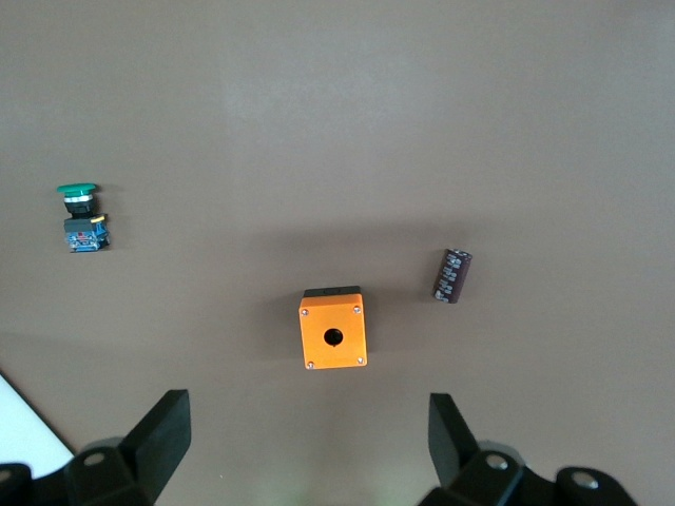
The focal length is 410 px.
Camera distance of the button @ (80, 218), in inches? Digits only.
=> 18
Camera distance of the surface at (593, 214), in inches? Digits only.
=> 19
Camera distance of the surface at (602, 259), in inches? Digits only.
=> 20
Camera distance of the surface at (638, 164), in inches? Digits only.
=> 19
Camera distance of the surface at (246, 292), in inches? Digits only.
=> 20
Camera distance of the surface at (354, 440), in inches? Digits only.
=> 23
